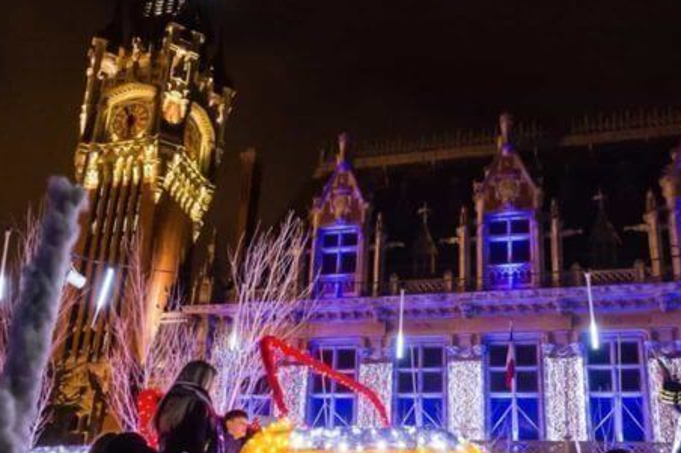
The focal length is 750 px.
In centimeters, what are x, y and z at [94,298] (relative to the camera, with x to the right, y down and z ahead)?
(-1043, 303, 3057)

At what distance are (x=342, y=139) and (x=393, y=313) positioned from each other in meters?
7.84

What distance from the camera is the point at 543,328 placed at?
68.2 feet

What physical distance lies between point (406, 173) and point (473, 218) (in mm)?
4099

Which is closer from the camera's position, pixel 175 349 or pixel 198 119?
pixel 175 349

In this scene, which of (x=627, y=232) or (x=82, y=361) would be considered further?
(x=82, y=361)

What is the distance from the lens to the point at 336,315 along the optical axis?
2221cm

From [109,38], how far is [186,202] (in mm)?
11388

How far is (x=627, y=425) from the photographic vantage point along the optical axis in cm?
1928

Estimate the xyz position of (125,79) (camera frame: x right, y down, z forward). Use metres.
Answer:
(-10.90, -7.39, 37.94)

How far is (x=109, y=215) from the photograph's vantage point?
33.1 metres

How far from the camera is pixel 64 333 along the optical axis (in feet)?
90.3

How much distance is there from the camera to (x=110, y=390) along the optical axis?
86.5 feet

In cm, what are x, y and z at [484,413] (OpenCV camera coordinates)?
(376, 497, 1990)

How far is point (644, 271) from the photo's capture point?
69.2 ft

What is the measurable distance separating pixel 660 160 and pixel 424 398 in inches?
443

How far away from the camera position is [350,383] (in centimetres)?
1162

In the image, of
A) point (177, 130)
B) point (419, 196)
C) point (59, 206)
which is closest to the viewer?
point (59, 206)

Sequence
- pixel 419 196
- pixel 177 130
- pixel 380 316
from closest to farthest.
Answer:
pixel 380 316
pixel 419 196
pixel 177 130

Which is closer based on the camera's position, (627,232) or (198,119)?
(627,232)

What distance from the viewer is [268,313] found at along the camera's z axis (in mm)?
22185

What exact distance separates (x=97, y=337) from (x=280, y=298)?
10.2 m

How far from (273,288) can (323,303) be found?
219cm
